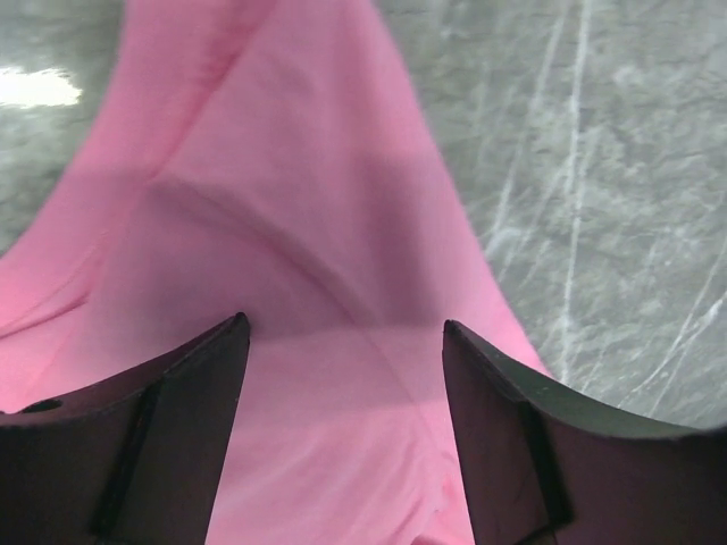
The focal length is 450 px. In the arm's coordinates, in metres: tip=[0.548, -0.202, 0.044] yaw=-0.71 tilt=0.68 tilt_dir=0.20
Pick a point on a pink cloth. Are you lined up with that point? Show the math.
Pink cloth: pixel (258, 173)
Spot straight below the gripper: (321, 305)
Offset right in the picture ≈ -0.020 m
Offset up in the picture ≈ 0.050 m
Picture right, in the arm's axes = (cos(yaw), sin(yaw)) = (cos(-0.71), sin(-0.71)) = (0.758, -0.652)
Picture up, in the arm's axes = (-sin(yaw), cos(yaw)) = (0.652, 0.758)
Move = offset right * picture right + offset up * picture up = -0.020 * (0.758, -0.652) + 0.050 * (0.652, 0.758) = (0.017, 0.051) m
Goal = tip + move = (0.548, -0.202) + (0.017, 0.051) = (0.565, -0.151) m
Distance to move = sqrt(0.017^2 + 0.051^2) = 0.054 m
Lined up (within 0.02 m)? 0.054 >= 0.02, so no
